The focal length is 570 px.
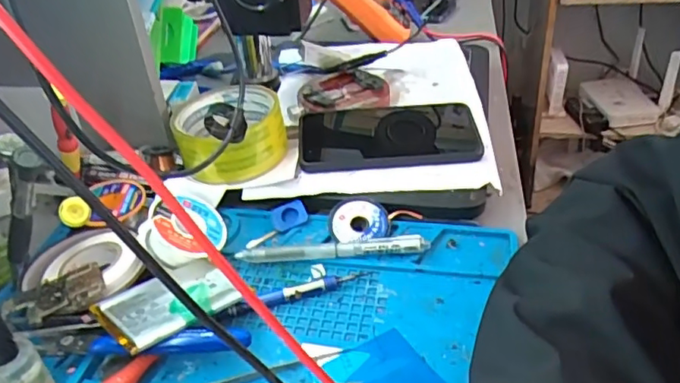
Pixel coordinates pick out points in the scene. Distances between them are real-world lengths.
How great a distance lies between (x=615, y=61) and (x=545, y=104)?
1.458 feet

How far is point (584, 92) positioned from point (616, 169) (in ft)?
4.95

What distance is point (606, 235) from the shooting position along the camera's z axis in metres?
0.29

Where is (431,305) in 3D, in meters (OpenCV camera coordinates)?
(0.060, 0.075, 0.375)

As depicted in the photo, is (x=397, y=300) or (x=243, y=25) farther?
(x=243, y=25)

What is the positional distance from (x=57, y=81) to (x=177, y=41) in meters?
0.48

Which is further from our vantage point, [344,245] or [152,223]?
[344,245]

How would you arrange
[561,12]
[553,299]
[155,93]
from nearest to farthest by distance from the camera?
1. [553,299]
2. [155,93]
3. [561,12]

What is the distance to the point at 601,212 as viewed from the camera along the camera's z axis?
308 millimetres

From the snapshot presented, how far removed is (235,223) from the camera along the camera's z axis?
45.1 centimetres

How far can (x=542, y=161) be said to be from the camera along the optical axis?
1704 millimetres

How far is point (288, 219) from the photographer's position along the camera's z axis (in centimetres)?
44.4

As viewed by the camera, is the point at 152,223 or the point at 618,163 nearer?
the point at 618,163

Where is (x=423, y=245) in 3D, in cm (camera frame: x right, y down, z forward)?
(6.0, 3.8, 40.9)

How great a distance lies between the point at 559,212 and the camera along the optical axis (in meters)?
0.33

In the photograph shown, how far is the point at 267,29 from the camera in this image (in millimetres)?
481

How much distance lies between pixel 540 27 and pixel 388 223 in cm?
152.2

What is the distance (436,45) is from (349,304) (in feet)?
1.24

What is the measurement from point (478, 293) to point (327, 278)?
102 mm

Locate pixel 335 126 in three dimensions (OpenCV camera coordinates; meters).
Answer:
(-0.006, -0.074, 0.655)

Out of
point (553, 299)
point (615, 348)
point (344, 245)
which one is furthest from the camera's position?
point (344, 245)

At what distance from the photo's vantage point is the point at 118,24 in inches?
17.02

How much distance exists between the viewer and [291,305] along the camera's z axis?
381mm
